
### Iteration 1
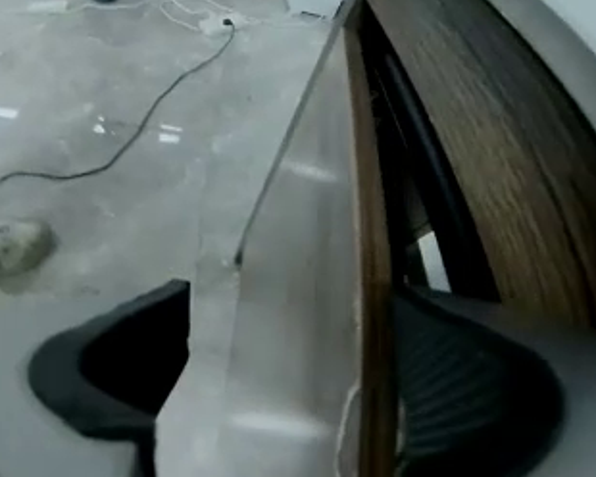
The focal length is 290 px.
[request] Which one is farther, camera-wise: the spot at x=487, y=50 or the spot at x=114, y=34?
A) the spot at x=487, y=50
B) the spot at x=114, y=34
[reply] B) the spot at x=114, y=34
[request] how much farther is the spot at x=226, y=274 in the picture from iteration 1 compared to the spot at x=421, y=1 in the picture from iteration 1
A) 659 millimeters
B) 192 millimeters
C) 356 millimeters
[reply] A) 659 millimeters
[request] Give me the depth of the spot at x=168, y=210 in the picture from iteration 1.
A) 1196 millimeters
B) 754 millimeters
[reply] B) 754 millimeters

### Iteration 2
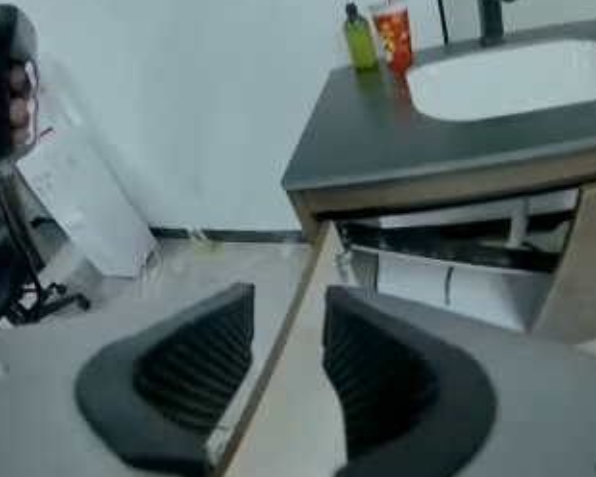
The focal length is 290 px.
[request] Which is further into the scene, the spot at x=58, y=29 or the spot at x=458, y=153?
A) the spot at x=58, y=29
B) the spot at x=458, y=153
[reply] A) the spot at x=58, y=29
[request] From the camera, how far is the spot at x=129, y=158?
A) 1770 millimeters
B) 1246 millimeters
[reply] B) 1246 millimeters
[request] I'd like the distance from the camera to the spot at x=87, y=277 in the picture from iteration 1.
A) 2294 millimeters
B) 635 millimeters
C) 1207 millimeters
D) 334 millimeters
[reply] B) 635 millimeters
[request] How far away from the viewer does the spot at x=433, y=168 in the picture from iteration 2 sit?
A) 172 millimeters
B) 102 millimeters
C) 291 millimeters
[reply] C) 291 millimeters
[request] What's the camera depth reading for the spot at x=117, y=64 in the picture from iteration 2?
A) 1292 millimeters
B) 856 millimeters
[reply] B) 856 millimeters
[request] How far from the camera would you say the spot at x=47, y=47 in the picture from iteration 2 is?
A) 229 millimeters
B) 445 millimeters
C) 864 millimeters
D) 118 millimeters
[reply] C) 864 millimeters
